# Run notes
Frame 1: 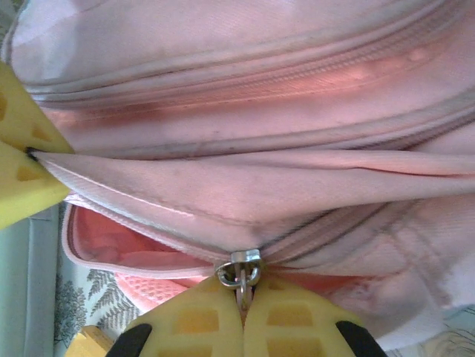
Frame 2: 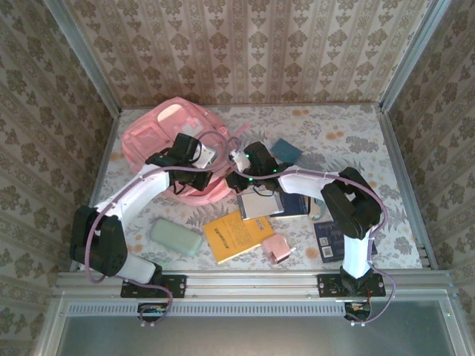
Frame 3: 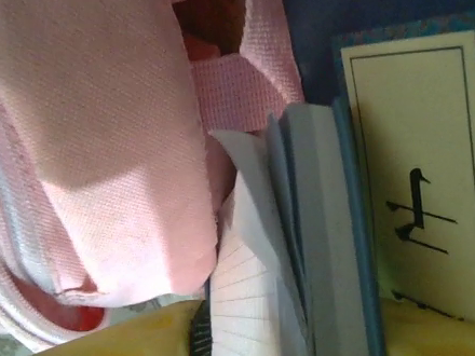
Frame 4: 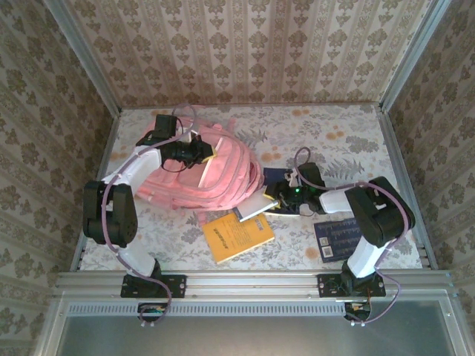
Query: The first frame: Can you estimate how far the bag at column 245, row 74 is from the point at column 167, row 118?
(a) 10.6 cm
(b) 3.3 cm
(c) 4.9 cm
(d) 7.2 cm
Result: b
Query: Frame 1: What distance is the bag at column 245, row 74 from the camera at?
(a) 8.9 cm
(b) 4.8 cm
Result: a
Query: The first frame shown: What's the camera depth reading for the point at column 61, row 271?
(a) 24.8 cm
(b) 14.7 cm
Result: a
